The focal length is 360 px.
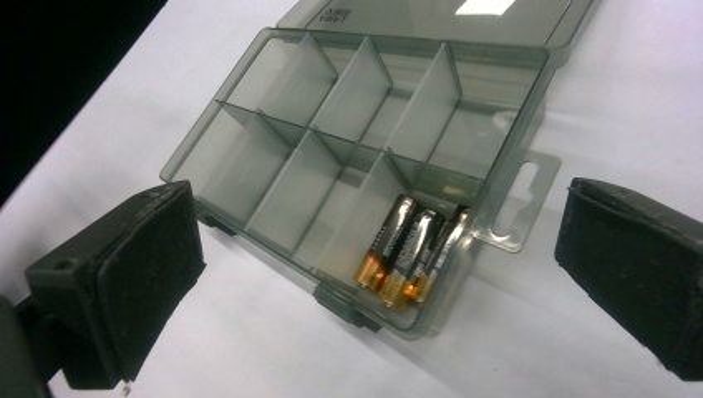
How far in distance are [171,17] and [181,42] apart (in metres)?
0.07

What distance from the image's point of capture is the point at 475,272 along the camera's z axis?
165 mm

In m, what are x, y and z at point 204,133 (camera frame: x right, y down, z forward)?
(-0.099, -0.044, 0.244)

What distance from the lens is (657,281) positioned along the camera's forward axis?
6.1 centimetres

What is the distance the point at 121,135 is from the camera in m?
0.37

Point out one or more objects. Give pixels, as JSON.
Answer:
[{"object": "smoke-grey translucent plastic organiser box", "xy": [365, 158]}]

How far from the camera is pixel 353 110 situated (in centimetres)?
21.3

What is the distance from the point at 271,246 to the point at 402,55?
0.428 feet

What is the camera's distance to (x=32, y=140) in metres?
0.45

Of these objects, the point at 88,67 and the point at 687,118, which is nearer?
the point at 687,118

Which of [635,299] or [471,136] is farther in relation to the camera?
[471,136]

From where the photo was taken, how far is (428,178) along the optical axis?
6.46 inches

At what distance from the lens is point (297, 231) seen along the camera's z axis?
0.681 feet

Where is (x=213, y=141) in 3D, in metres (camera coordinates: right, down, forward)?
(-0.095, -0.039, 0.247)

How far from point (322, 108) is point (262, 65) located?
9.1cm

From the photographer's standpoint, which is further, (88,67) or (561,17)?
(88,67)

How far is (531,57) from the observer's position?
15.8 cm

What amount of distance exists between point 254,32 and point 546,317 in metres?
0.33
